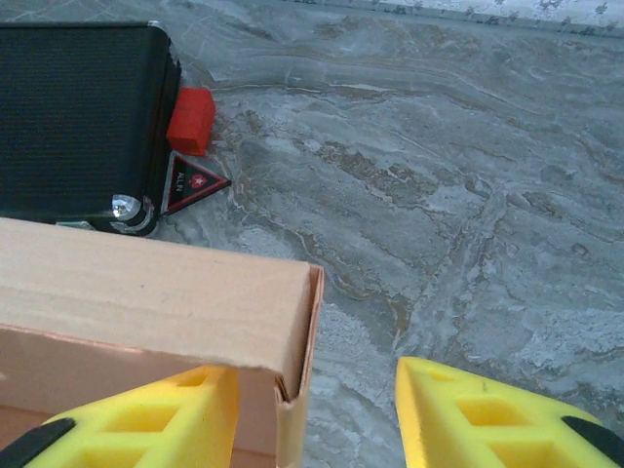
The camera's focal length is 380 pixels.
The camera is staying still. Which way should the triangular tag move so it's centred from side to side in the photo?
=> right
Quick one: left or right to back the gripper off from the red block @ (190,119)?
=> right
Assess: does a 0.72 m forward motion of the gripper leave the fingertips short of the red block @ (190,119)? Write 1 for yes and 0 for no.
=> 0
